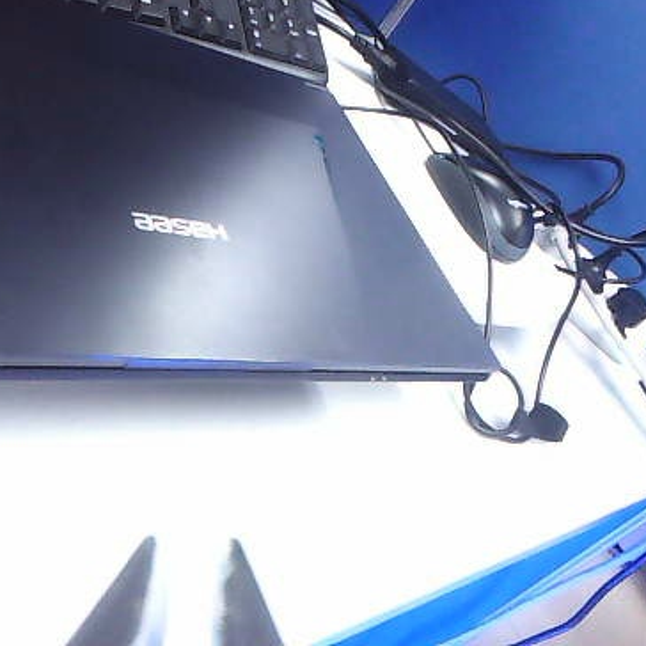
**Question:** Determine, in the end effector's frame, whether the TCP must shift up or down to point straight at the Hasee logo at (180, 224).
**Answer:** Move down.

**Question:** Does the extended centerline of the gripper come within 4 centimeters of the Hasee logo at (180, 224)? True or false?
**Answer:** False.

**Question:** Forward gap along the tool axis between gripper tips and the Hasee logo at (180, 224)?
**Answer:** Something like 0.244 meters.

